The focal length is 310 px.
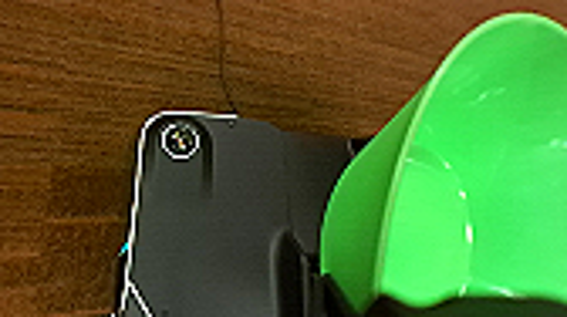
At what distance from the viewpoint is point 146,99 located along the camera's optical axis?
0.627 m

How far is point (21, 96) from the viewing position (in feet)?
2.036

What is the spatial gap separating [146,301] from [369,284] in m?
0.363

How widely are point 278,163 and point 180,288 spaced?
240 mm

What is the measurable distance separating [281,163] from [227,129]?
108 millimetres

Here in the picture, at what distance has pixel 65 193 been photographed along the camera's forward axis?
0.651 m

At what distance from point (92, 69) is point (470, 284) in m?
0.758

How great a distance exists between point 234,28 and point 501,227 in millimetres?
827

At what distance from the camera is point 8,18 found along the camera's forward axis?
0.658 metres

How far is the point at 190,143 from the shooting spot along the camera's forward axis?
18.72 inches

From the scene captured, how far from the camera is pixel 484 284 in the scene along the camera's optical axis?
6.98 inches

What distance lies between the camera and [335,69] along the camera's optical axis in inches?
36.17

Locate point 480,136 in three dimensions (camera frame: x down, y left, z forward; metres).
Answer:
(-0.012, -0.111, 0.172)

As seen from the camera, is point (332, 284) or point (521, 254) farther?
point (521, 254)

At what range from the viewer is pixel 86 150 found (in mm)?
604

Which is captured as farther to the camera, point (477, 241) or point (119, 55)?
point (119, 55)

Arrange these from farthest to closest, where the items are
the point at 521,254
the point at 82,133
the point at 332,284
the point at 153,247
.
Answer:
the point at 82,133 > the point at 153,247 > the point at 521,254 > the point at 332,284

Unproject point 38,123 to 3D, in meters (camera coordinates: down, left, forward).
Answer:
(-0.070, 0.482, 0.603)

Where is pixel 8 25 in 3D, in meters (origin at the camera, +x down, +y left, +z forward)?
(-0.285, 0.587, 0.653)

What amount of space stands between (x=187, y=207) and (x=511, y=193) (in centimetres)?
38.3

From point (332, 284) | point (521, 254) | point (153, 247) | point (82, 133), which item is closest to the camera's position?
point (332, 284)

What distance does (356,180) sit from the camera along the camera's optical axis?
143mm

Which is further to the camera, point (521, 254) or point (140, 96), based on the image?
point (140, 96)
